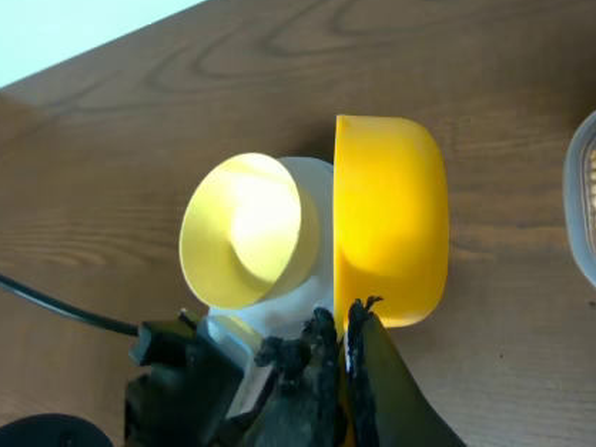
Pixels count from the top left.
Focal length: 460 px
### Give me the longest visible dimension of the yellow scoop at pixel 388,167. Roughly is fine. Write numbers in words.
Fifty-four millimetres

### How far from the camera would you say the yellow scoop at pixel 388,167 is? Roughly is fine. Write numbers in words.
One hundred thirteen millimetres

